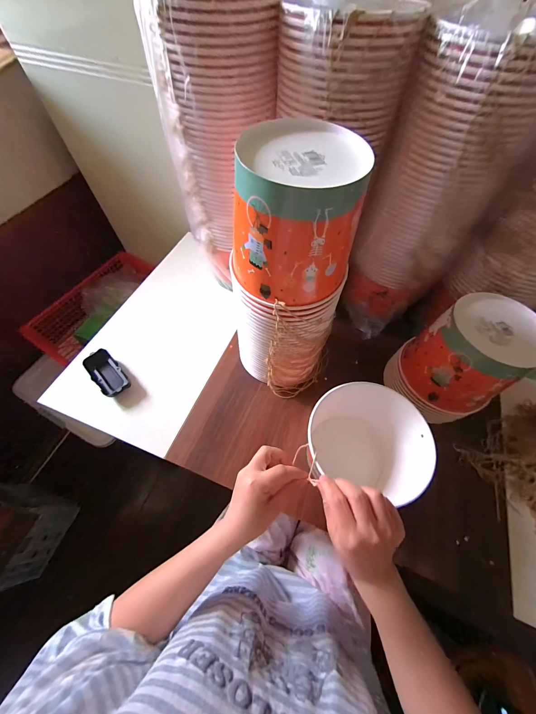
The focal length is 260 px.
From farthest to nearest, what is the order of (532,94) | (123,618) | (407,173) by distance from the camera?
(407,173)
(123,618)
(532,94)

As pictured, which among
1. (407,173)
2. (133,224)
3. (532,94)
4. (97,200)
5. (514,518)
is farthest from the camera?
(133,224)

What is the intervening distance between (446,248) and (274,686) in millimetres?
572

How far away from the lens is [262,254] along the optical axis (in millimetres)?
278

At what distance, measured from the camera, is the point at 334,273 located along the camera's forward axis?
30.9 cm

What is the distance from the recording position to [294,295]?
31.0 centimetres

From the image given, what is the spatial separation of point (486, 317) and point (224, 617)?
1.727ft

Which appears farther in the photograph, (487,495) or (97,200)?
(97,200)

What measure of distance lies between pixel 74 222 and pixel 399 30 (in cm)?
106.1

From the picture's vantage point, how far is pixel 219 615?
0.974 ft

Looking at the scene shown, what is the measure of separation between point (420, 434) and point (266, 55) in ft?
1.765

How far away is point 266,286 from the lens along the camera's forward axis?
30.7cm

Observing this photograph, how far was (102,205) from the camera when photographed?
95.9cm

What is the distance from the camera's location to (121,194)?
1.013 m

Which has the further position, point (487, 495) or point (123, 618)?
point (487, 495)

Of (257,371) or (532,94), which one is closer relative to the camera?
(532,94)

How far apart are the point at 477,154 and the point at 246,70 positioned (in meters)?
0.303

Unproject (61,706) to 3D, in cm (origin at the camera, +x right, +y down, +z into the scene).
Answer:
(-14.9, 25.2, 18.7)

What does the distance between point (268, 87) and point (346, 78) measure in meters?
0.117

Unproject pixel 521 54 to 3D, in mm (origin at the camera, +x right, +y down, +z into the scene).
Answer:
(230, -275, 236)

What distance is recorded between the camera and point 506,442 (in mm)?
475

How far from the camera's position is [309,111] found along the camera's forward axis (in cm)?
32.0

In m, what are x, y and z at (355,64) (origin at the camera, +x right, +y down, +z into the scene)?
(0.095, -0.318, 0.282)
